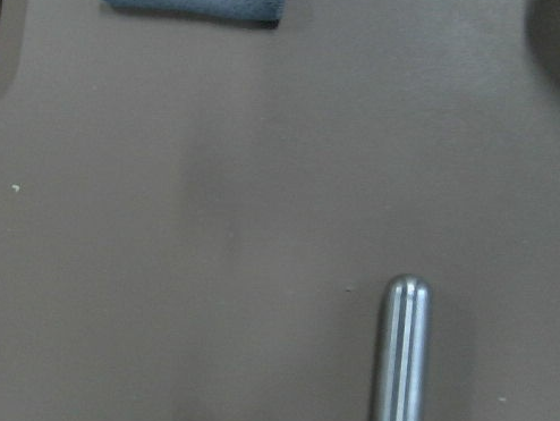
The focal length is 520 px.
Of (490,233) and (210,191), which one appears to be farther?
(210,191)

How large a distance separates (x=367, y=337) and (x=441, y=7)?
190mm

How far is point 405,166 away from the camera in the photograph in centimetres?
29.2

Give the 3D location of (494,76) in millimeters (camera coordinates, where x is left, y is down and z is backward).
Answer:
(-118, -73, -286)

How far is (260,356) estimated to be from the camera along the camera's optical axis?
298 mm

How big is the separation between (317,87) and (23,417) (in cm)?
26.9

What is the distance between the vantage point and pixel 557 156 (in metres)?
0.28

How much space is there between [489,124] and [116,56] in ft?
0.76

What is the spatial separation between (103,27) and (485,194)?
10.11 inches

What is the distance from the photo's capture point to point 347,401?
0.940 feet

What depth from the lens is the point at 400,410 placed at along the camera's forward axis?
26.4 cm

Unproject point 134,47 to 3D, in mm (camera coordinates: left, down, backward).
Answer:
(93, -104, -332)

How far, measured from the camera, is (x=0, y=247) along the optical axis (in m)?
0.34

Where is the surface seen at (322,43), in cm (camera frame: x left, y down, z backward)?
(-2.5, -9.8, -30.7)

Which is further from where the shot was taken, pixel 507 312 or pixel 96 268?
pixel 96 268

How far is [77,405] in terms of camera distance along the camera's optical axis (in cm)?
31.8

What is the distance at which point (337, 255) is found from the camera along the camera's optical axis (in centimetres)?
29.5

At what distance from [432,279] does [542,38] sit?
144 millimetres

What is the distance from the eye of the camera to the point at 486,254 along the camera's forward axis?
27.9 centimetres

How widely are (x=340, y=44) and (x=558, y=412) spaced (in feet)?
0.75
